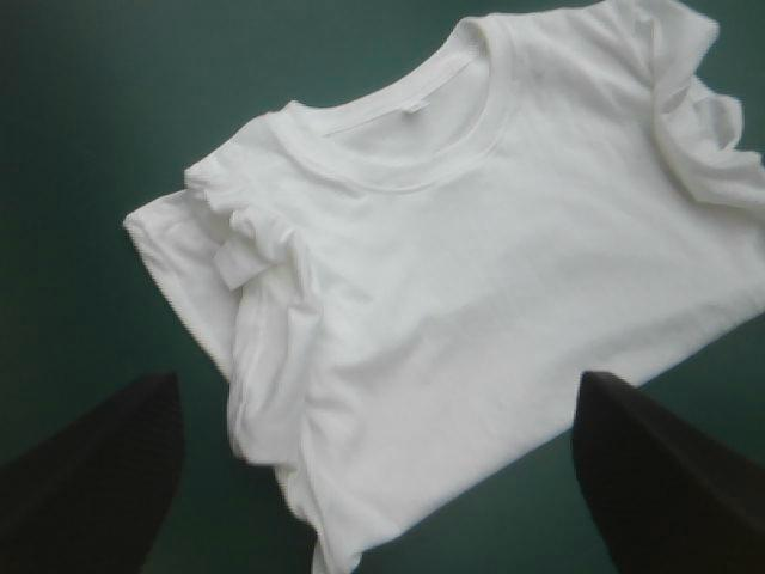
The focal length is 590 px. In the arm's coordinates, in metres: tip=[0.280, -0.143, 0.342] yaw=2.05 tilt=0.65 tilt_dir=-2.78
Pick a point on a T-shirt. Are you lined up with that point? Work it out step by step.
T-shirt: pixel (402, 266)
Going straight down, the gripper lands at: (346, 425)
Gap right in the image: about 0.039 m
Gap up in the image: about 0.103 m
Image right, in the arm's axes = (cos(yaw), sin(yaw)) = (cos(2.05), sin(2.05)) = (-0.461, 0.887)
Image up, in the arm's axes = (-sin(yaw), cos(yaw)) = (-0.887, -0.461)
Move = gap right * image right + gap up * image up = 0.039 * (-0.461, 0.887) + 0.103 * (-0.887, -0.461) = (-0.109, -0.013) m
Goal = tip + move = (0.280, -0.143) + (-0.109, -0.013) = (0.171, -0.156) m
Distance to move = sqrt((-0.109)^2 + (-0.013)^2) = 0.110 m
Lined up (within 0.02 m)? 0.110 >= 0.02, so no
